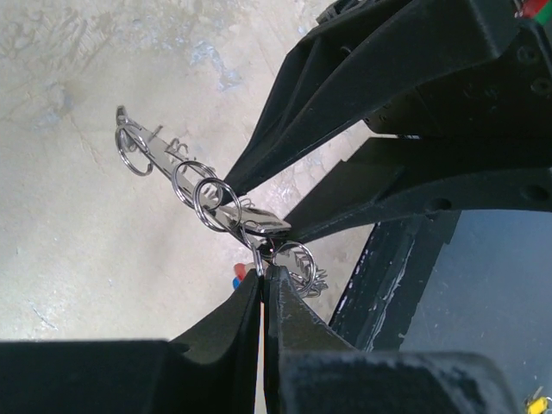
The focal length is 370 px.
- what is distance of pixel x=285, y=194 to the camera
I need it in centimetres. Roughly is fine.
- It's 42 centimetres away.
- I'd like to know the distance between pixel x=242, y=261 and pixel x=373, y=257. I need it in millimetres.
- Just about 174 millimetres.
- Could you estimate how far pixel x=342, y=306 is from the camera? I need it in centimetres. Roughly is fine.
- It's roughly 45 centimetres from the lens.
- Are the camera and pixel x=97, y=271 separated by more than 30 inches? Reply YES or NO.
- NO
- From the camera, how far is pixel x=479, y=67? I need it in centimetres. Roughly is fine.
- It's about 11 centimetres away.
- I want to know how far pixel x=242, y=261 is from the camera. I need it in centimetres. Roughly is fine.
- About 40 centimetres from the camera.
